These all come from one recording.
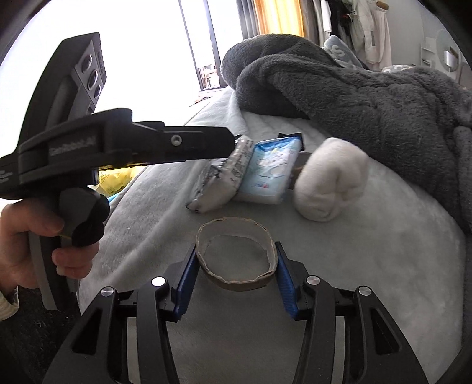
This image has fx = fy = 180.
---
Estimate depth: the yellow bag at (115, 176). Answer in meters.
0.899
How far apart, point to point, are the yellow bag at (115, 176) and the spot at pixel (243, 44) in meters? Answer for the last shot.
0.969
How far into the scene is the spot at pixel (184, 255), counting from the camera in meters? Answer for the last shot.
0.132
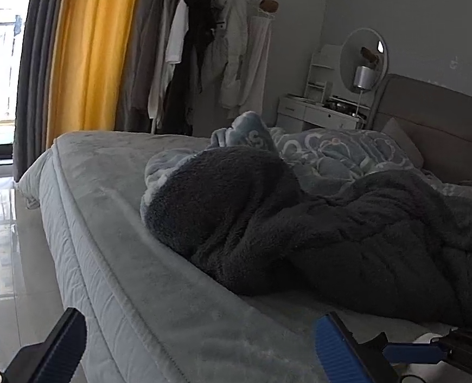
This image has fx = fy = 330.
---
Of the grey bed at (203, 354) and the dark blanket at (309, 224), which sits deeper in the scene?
dark blanket
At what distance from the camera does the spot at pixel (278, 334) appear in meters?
0.363
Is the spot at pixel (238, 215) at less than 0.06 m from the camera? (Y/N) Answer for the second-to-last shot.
N
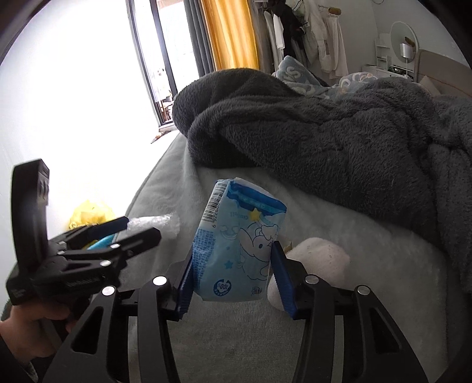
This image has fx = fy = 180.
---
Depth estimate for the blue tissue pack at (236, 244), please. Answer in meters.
0.099
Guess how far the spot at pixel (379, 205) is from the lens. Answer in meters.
0.176
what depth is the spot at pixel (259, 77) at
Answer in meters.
0.306
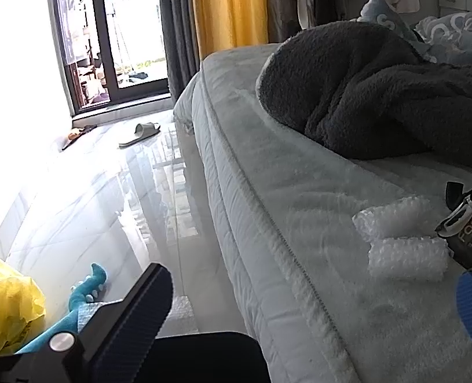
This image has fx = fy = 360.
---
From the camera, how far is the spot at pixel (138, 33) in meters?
2.179
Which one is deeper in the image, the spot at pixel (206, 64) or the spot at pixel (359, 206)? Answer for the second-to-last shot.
spot at pixel (206, 64)
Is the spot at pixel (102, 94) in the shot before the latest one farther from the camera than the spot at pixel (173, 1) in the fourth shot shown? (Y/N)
N
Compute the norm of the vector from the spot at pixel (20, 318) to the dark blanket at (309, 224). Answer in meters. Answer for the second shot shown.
0.862
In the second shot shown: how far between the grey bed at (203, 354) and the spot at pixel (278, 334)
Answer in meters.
0.096
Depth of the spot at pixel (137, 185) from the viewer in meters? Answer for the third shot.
1.241
